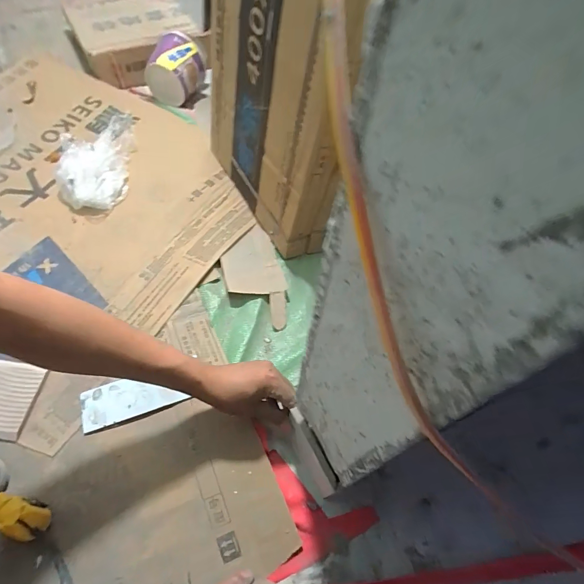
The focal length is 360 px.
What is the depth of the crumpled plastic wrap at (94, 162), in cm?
84.7
